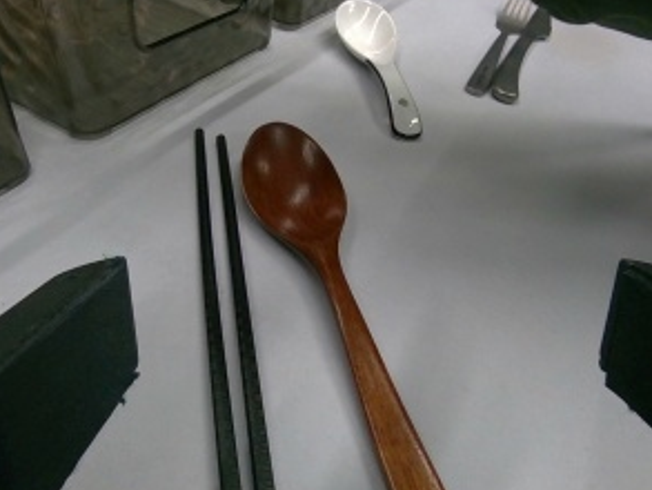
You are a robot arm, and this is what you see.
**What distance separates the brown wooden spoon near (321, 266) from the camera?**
I'd estimate 0.172 m.

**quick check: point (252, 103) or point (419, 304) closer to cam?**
Closer: point (419, 304)

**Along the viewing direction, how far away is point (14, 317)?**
It's roughly 0.065 m from the lens.

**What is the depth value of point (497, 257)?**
That's 0.205 m.

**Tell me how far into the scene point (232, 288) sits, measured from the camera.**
It's roughly 0.171 m from the lens.

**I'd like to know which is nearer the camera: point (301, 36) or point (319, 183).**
It's point (319, 183).

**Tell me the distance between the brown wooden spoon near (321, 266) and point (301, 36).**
Roughly 0.213 m in a straight line.

